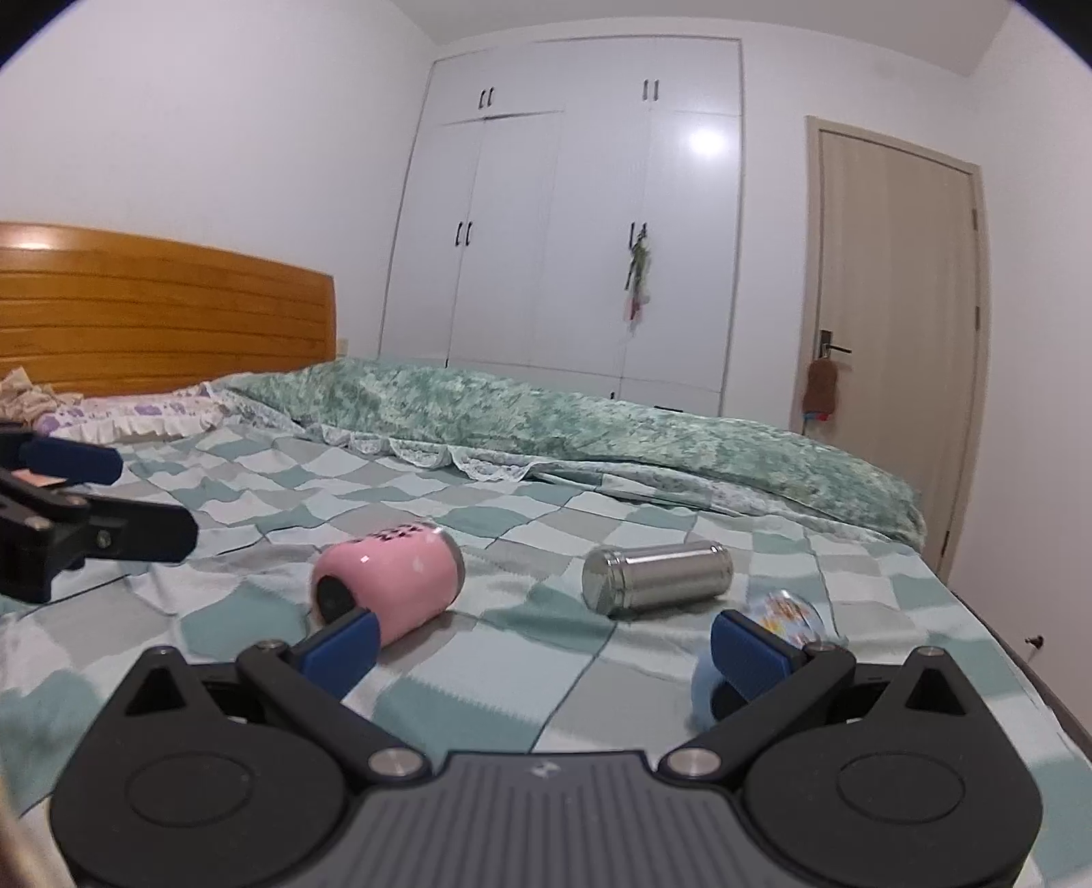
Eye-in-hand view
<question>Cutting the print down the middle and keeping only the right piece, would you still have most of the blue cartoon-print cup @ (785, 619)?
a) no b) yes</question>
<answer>b)</answer>
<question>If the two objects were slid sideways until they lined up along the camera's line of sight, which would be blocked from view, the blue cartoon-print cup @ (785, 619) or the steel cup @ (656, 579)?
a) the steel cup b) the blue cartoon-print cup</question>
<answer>a)</answer>
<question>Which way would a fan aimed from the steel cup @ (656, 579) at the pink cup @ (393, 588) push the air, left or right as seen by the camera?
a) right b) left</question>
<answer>b)</answer>
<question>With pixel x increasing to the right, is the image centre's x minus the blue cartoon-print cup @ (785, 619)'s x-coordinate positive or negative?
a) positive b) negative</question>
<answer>b)</answer>
